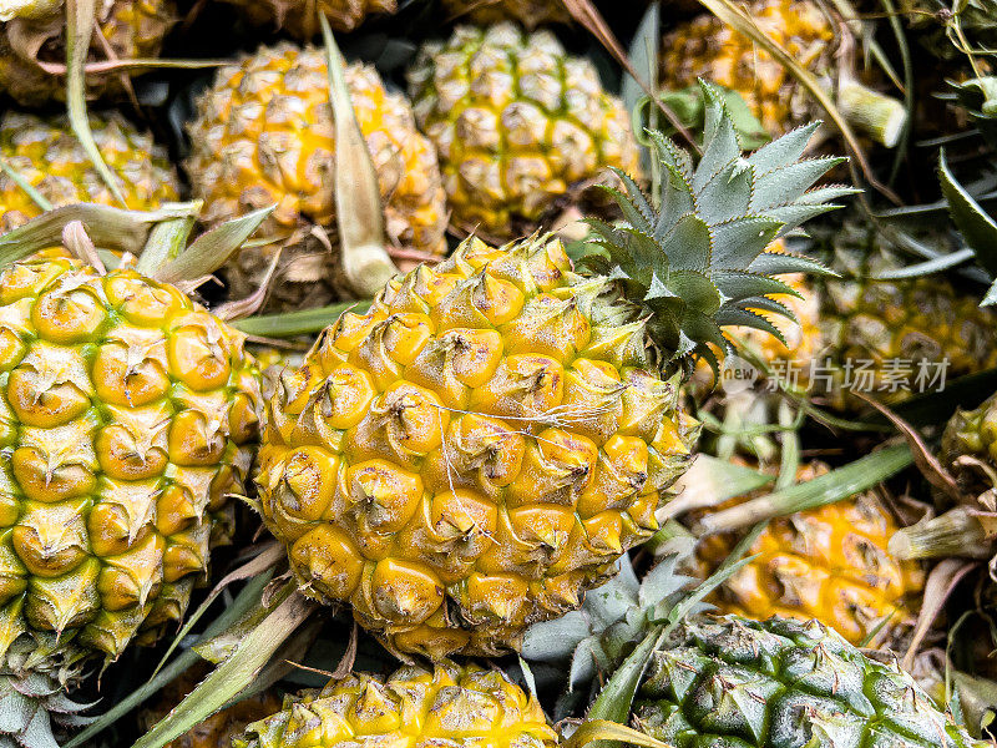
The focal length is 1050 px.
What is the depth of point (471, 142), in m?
0.434
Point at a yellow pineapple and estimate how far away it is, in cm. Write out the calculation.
Location: (516, 410)
Edges: (307, 590), (810, 131)
Apparent span = √((810 - 307)² + (590 - 131)²) = 681 px
Physical span ≈ 20.5 cm
Depth = focal length · physical span / apparent span = 1050 · 20.5 / 681 = 31.6 cm
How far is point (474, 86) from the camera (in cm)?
43.9
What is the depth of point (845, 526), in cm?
42.8
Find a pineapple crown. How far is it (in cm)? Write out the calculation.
Location: (713, 233)
Edges: (648, 333), (810, 124)
Apparent span = √((810 - 648)² + (333 - 124)²) = 264 px
Physical span ≈ 8.8 cm
Depth = focal length · physical span / apparent span = 1050 · 8.8 / 264 = 35.0 cm
